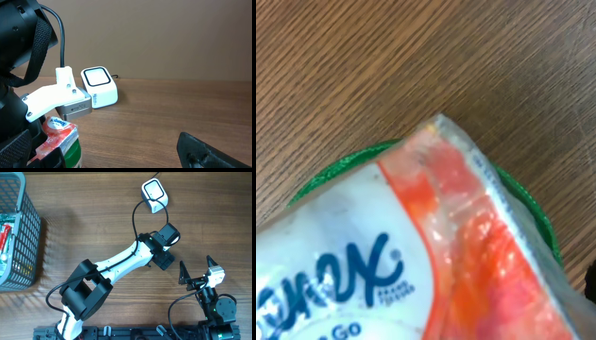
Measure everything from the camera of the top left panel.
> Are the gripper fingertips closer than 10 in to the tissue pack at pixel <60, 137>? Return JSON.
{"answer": true}
